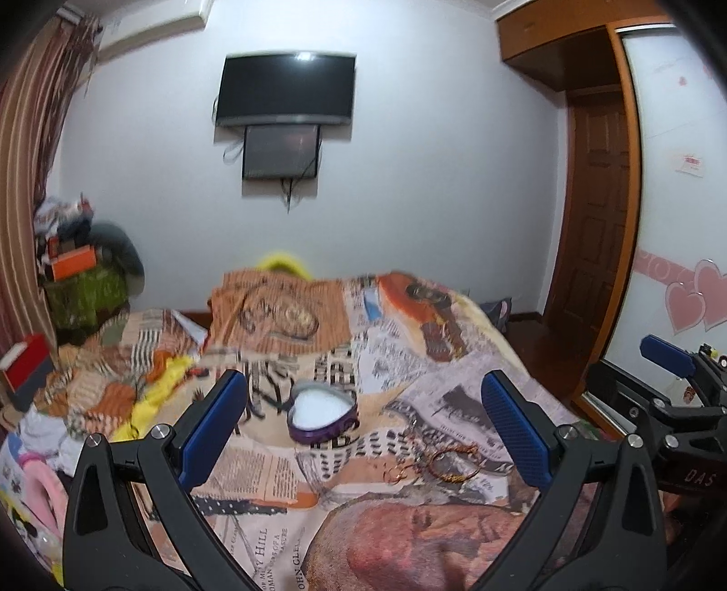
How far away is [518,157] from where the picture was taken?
5.243 ft

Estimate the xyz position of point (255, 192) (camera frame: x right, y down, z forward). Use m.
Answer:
(-0.583, -0.537, 1.353)

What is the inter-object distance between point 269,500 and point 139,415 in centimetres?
32.3

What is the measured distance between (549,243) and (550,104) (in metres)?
1.195

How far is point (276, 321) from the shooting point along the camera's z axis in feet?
2.222

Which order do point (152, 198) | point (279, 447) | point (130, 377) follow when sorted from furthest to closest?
point (152, 198)
point (130, 377)
point (279, 447)

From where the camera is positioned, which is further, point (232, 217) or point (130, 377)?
point (232, 217)

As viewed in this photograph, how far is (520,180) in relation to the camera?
1663 mm

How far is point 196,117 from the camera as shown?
1.107 meters

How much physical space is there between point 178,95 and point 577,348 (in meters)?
3.132

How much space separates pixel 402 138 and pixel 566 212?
1.417 m

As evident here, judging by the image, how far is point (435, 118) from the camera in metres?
1.404

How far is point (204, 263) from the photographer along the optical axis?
1.410 metres

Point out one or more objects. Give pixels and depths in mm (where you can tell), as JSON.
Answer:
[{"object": "bracelet", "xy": [453, 464]}, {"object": "heart-shaped box", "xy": [321, 416], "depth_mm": 357}]

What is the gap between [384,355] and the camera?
53.4 cm

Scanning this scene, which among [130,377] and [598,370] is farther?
[130,377]

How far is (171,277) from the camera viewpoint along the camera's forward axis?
4.528ft

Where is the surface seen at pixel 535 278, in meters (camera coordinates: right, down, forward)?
(1.419, -0.114, 2.004)
